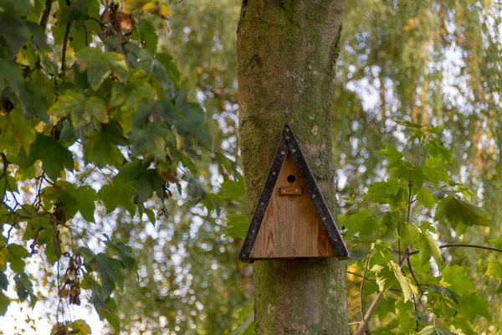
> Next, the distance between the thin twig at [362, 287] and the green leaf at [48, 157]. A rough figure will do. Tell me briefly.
Best guess: 3 ft.
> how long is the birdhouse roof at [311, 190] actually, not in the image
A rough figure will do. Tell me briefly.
About 1 ft, I think.
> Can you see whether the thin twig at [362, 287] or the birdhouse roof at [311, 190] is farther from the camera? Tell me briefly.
The thin twig, I'd say.
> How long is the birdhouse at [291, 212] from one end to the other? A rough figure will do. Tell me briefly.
I'd put the birdhouse at [291, 212] at 1 ft.
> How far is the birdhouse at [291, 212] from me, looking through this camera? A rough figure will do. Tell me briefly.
7 ft or so.
